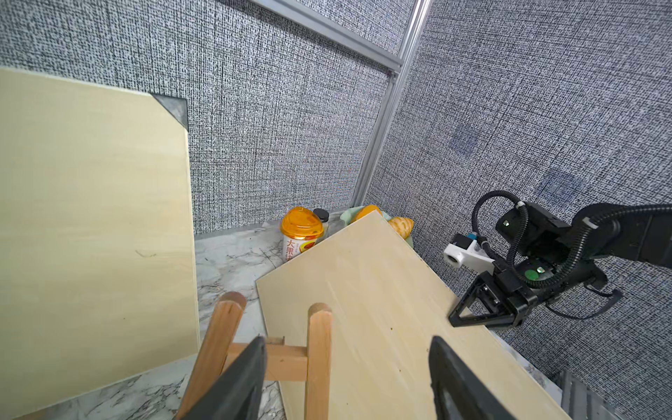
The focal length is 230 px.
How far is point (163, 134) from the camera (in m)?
0.256
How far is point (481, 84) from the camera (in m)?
0.568
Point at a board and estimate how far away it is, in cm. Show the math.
Position in the image: (99, 308)
Opposite edges: (99, 85), (99, 387)
Size in the image = 387 − 85 = 302 px
True size ≈ 30.2 cm
Depth = focal length × true size ÷ size in the image = 230 × 30.2 ÷ 302 = 23.0 cm
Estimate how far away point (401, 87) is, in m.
0.715
